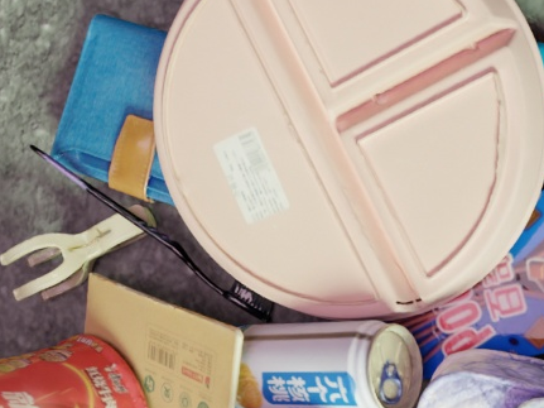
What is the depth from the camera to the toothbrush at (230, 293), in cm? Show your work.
Opposite edges: (30, 148), (273, 312)
True size parallel to the image plane: about 18.4 cm
Size in the image = sqrt((273 - 30)^2 + (312 - 148)^2) = 293 px
Focal length: about 1160 px
Depth = focal length * true size / size in the image = 1160 * 18.4 / 293 = 72.8 cm
